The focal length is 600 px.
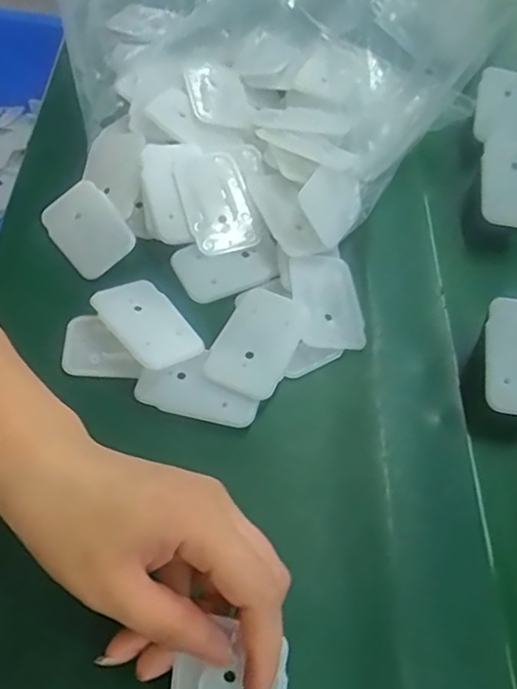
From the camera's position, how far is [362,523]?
1.019ft

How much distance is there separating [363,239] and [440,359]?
0.106m

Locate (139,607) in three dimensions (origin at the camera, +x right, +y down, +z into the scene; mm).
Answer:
(-43, 96, 211)

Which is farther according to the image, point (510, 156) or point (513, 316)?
point (510, 156)

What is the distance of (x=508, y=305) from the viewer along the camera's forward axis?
348 millimetres

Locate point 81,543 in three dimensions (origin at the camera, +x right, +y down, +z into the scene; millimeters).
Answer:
(-63, 71, 208)

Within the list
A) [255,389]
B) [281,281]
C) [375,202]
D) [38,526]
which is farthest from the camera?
[375,202]

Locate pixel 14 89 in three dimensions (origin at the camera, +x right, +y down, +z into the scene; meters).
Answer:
(-0.309, -0.322, 0.766)

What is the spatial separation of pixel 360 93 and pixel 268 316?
0.691 feet

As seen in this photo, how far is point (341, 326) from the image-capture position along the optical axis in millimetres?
365

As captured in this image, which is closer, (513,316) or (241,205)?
(513,316)

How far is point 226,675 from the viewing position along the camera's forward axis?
0.233 m

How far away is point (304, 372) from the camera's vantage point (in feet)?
1.163

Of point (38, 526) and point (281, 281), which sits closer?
point (38, 526)

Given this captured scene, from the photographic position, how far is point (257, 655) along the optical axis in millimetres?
209

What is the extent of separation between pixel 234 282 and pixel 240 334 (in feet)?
0.139

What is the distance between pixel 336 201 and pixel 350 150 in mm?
53

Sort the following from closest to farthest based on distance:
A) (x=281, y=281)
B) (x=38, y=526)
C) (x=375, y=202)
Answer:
(x=38, y=526) → (x=281, y=281) → (x=375, y=202)

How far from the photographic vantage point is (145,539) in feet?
0.684

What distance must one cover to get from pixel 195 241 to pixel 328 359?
0.115m

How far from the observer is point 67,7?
1.227ft

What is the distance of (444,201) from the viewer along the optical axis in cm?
44.7

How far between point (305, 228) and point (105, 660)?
10.77 inches
